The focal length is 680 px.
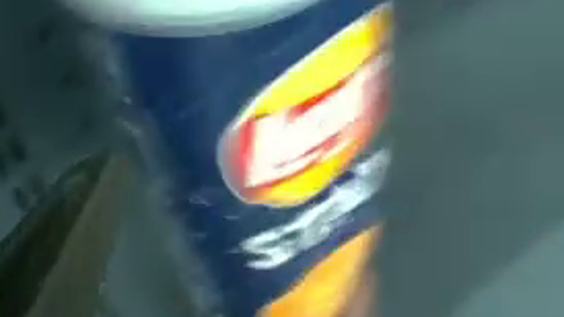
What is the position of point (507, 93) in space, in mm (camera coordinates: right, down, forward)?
(131, -37, 386)

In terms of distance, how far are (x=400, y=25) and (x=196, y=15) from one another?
29.9 centimetres

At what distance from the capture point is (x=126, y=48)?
142 mm

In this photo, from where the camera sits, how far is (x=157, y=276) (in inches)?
12.91

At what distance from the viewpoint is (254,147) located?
0.509 ft

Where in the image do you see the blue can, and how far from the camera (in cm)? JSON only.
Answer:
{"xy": [248, 134], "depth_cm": 15.2}

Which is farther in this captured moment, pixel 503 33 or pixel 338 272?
pixel 503 33

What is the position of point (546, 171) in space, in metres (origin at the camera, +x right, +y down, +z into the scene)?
(0.139, 0.008, 0.344)

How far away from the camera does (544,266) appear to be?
306mm

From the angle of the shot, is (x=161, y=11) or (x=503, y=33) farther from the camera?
(x=503, y=33)

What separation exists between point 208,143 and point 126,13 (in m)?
0.03

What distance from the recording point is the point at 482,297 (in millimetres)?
299

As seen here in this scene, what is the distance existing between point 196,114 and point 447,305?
0.19m

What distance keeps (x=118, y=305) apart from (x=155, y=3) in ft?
0.72

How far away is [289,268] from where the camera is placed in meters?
0.19

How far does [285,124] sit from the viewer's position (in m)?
0.15

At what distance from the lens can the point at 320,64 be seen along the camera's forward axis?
0.14 meters
